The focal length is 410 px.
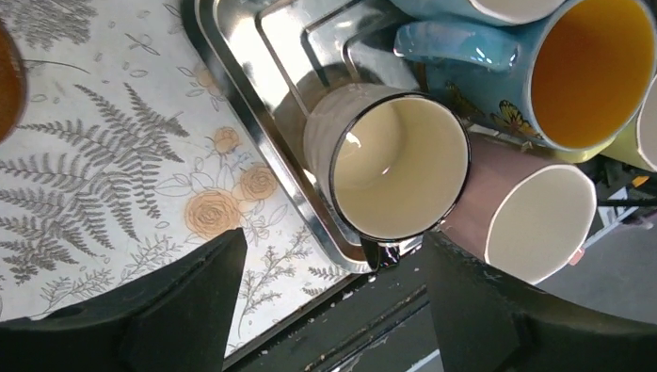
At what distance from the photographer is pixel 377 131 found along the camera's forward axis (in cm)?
29.9

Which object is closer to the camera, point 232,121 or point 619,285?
point 232,121

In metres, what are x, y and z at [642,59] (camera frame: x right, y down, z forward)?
(0.175, -0.070, 0.220)

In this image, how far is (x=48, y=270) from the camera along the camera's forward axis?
283 mm

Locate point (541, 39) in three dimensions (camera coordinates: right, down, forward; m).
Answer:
(0.104, -0.072, 0.194)

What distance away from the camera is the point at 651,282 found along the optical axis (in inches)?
18.50

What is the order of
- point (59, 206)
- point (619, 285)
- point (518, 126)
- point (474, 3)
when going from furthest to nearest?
point (619, 285)
point (59, 206)
point (518, 126)
point (474, 3)

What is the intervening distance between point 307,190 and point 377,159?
0.059 meters

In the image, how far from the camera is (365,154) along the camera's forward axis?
0.303 m

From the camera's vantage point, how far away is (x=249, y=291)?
33.1cm

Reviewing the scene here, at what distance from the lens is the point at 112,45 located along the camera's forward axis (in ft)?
0.818

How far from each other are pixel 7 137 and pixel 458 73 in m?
0.279

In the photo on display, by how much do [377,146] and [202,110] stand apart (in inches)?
4.99

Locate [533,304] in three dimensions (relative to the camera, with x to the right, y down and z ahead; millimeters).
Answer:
(40, 23, 78)

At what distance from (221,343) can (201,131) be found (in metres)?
0.189

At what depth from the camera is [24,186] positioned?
0.859ft

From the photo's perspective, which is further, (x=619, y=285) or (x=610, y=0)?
(x=619, y=285)

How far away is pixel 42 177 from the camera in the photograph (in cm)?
26.3

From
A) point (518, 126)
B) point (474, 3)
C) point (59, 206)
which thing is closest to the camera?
point (474, 3)

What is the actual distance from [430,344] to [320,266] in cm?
15.4

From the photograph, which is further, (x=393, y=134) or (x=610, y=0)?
(x=393, y=134)

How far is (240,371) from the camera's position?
35.4 cm

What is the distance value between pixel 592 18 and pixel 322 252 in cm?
24.2
